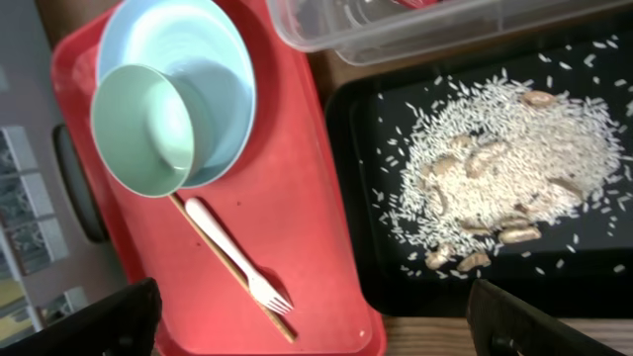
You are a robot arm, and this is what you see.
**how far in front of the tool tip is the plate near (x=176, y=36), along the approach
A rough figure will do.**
26 cm.

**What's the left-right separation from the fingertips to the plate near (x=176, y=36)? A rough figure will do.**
13 cm to the left.

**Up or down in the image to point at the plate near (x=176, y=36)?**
Up.

